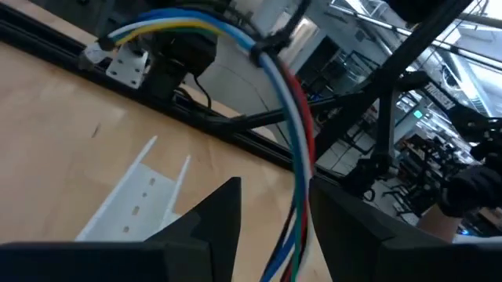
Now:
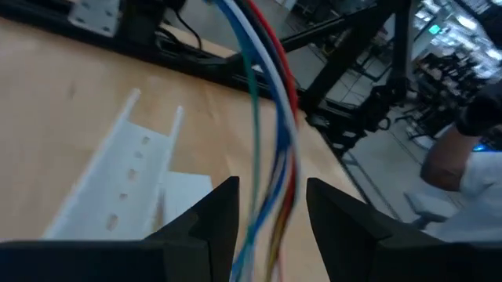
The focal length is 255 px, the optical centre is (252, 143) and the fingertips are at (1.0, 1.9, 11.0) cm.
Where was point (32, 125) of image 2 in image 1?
[58, 157]
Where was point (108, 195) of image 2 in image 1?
[114, 227]
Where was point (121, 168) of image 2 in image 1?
[129, 204]
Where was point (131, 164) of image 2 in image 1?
[139, 202]
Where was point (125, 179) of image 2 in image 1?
[130, 215]
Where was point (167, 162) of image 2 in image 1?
[172, 204]
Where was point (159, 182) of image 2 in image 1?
[163, 219]
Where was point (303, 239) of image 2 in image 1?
out of view
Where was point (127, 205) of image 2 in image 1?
[129, 236]
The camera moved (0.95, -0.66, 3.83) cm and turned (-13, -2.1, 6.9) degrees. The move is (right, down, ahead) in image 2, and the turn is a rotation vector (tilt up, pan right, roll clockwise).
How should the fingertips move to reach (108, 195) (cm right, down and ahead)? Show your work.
Same point in image 1: (114, 227)
Lens distortion: small
Corrected for the turn = (114, 227) rotated by (13, 2.1, -6.9) degrees = (140, 180)
Shift in x = 140 - 108 = 32 px
Pixels from centre = 140 - 252 = -112 px
Depth = (focal length * move right - pixels from centre * move ahead) / shift = (255 * 0.95 - (-112) * 3.83) / 32 = (242.25 - (-428.96)) / 32 = 671.21 / 32 = 21.0 cm
Right of the camera ≈ -12.0 cm
Down from the camera ≈ 4.4 cm
From the fingertips = (right, down, depth) - fingertips = (-12.0, 4.4, 21.0) - (1.0, 1.9, 11.0) = (-13.0, 2.5, 10.0) cm
Between the fingers? no
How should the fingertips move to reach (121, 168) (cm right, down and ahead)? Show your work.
Same point in image 1: (129, 204)
Lens distortion: small
Corrected for the turn = (129, 204) rotated by (13, 2.1, -6.9) degrees = (149, 158)
Shift in x = 149 - 121 = 28 px
Pixels from centre = 149 - 252 = -103 px
Depth = (focal length * move right - pixels from centre * move ahead) / shift = (255 * 0.95 - (-103) * 3.83) / 28 = (242.25 - (-394.49)) / 28 = 636.74 / 28 = 22.7 cm
Right of the camera ≈ -11.8 cm
Down from the camera ≈ 2.3 cm
From the fingertips = (right, down, depth) - fingertips = (-11.8, 2.3, 22.7) - (1.0, 1.9, 11.0) = (-12.8, 0.4, 11.7) cm
Between the fingers? no
